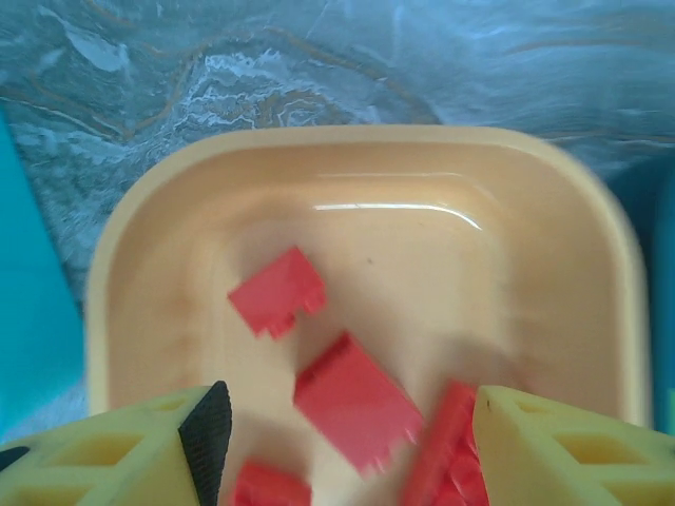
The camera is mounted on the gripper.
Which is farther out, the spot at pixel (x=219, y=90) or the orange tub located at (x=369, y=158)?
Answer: The spot at pixel (x=219, y=90)
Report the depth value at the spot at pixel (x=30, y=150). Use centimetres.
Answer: About 17.7 cm
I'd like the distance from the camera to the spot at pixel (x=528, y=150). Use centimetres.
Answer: About 12.2 cm
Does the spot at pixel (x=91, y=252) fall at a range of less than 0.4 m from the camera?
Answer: Yes
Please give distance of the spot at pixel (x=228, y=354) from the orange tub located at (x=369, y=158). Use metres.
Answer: About 0.100 m
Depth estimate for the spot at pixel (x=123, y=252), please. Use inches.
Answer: About 4.6 in
